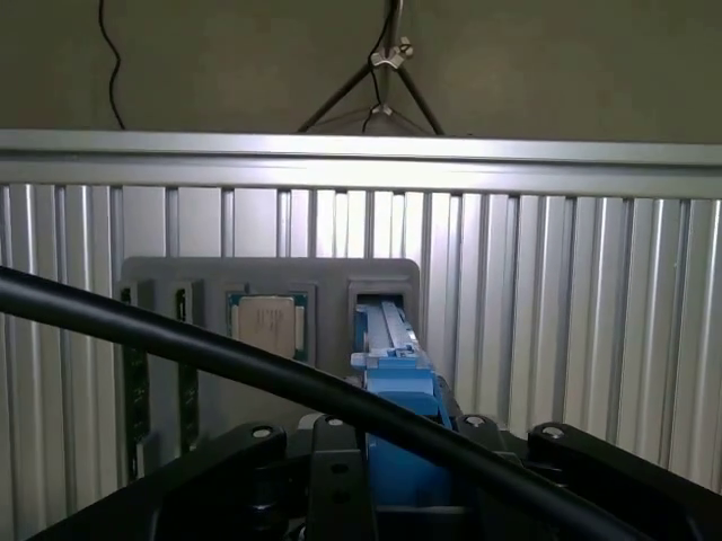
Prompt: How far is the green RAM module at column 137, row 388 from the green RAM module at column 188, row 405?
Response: 1.5 inches

